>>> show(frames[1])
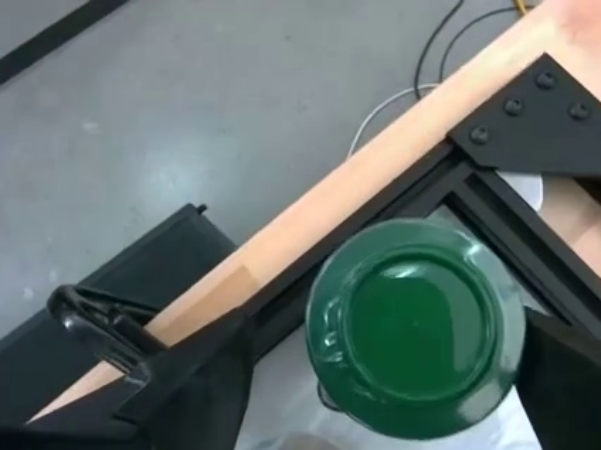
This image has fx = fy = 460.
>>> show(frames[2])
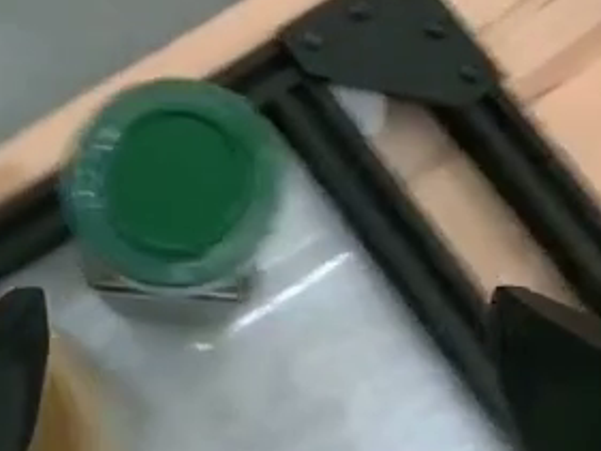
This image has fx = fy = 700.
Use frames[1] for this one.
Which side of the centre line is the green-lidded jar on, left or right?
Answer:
right
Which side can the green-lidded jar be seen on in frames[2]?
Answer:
left
